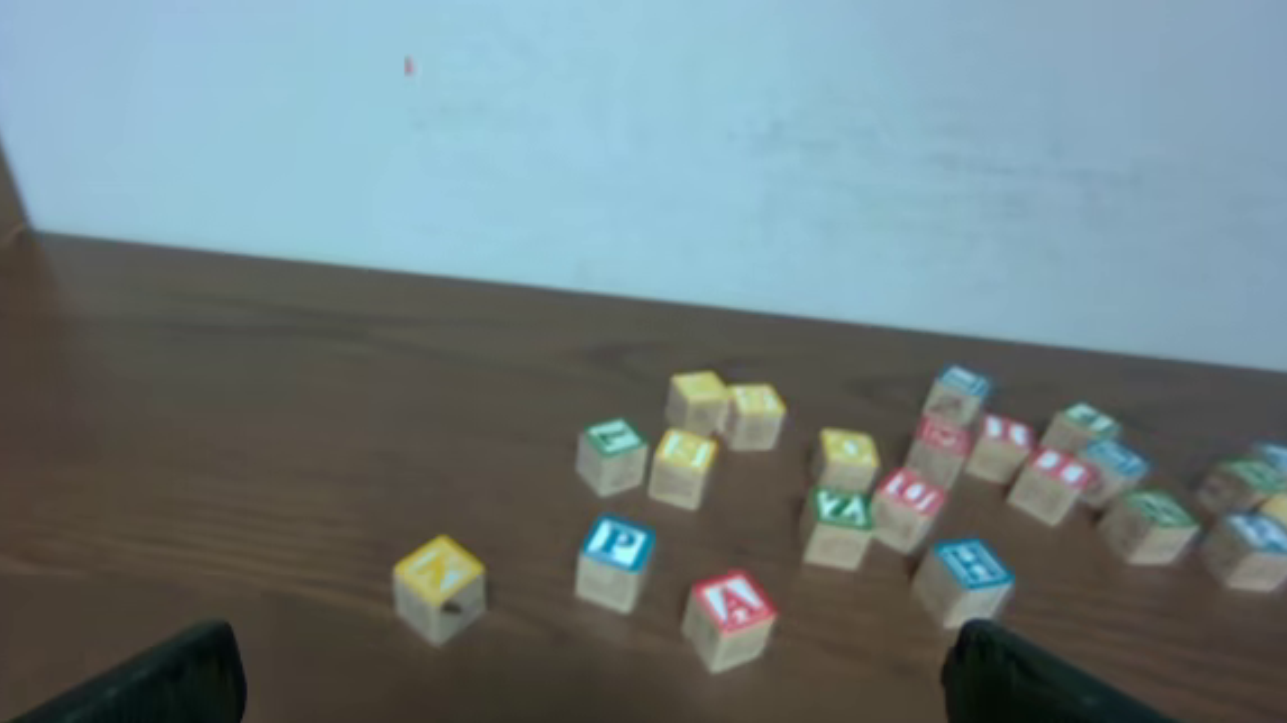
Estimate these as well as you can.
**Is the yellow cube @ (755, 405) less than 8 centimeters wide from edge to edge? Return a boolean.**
True

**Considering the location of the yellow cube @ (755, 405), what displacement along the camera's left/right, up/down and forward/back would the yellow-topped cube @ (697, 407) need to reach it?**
4 centimeters right; 0 centimeters up; 0 centimeters back

